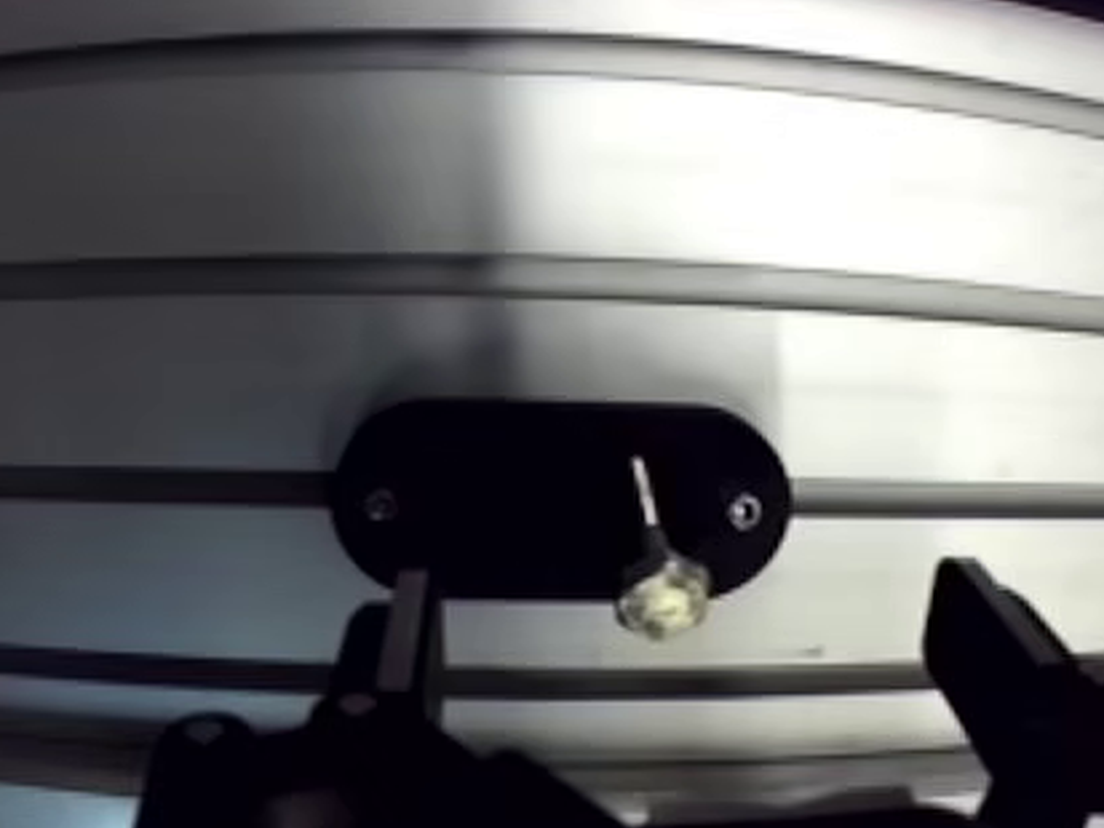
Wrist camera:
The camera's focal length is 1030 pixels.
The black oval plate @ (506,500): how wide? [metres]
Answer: 0.043 metres
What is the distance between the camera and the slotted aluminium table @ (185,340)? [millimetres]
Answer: 224 millimetres
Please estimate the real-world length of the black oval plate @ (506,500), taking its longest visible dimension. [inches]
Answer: 4.1 inches
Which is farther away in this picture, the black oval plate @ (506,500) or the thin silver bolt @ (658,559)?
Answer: the black oval plate
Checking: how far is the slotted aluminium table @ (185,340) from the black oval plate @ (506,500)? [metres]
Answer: 0.081 metres
